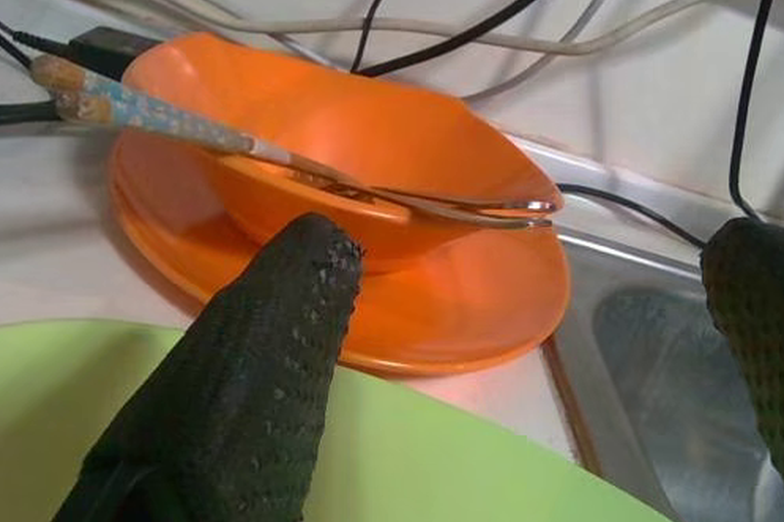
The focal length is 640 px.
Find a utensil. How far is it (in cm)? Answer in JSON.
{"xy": [89, 98], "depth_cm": 13.9}
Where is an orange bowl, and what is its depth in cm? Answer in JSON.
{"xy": [436, 152], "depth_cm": 34.8}
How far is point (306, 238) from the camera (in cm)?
8.9
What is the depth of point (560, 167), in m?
0.472
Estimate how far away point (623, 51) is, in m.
0.452
